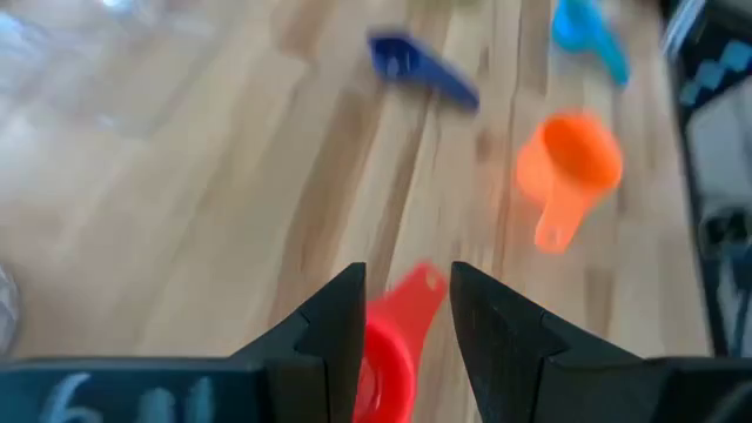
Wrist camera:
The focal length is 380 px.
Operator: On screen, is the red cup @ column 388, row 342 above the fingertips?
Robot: No.
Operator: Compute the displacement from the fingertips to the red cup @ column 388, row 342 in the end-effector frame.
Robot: Left: 0.4 centimeters, down: 10.3 centimeters, forward: 10.3 centimeters.
